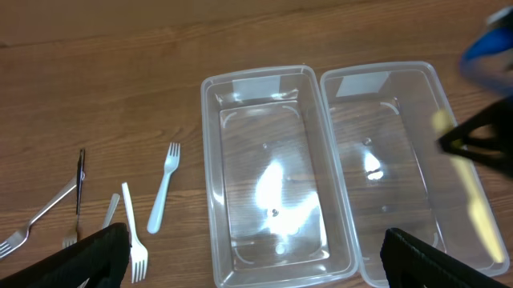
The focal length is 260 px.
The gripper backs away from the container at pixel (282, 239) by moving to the left.
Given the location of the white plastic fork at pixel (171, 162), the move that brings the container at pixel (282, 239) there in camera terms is 20 cm left, 12 cm up and 5 cm forward.
